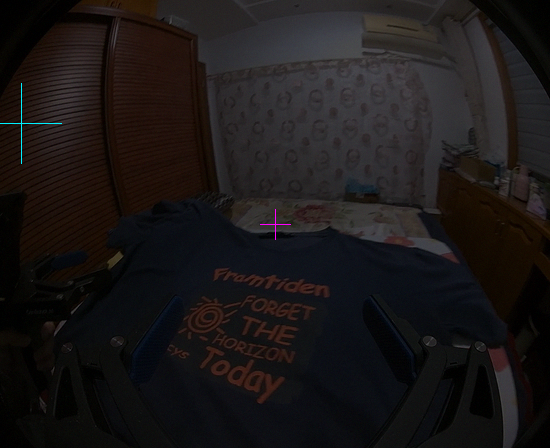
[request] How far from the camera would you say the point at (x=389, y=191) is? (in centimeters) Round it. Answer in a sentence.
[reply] The range from the camera to the point at (x=389, y=191) is 184 centimeters.
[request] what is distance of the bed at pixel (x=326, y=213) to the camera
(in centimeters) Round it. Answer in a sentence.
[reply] Relative to the camera, the bed at pixel (x=326, y=213) sits at a depth of 130 centimeters.
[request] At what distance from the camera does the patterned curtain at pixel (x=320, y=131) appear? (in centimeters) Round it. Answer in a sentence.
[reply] From the look of it, the patterned curtain at pixel (x=320, y=131) is 185 centimeters from the camera.
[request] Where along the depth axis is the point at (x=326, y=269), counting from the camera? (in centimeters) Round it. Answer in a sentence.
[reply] Seen from the camera, the point at (x=326, y=269) lies at a depth of 36 centimeters.
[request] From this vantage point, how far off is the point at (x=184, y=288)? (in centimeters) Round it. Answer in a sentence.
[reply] The image puts the point at (x=184, y=288) at a depth of 35 centimeters.
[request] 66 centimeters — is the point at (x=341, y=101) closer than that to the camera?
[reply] No.
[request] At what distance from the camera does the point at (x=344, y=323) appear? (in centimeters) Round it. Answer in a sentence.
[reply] The point at (x=344, y=323) sits 26 centimeters from the camera.
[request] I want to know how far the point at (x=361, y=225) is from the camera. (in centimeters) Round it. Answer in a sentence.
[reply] From where the picture was taken, the point at (x=361, y=225) is about 112 centimeters away.
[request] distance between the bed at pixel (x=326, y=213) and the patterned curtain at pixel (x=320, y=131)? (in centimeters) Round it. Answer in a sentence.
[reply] The estimated distance from the patterned curtain at pixel (x=320, y=131) to the bed at pixel (x=326, y=213) is 103 centimeters.
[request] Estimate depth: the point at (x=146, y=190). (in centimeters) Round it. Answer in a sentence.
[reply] Along the camera's viewing axis, the point at (x=146, y=190) is 94 centimeters out.
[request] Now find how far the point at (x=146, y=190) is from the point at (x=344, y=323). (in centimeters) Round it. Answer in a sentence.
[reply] In the real scene, the point at (x=344, y=323) and the point at (x=146, y=190) are separated by 107 centimeters, point to point.
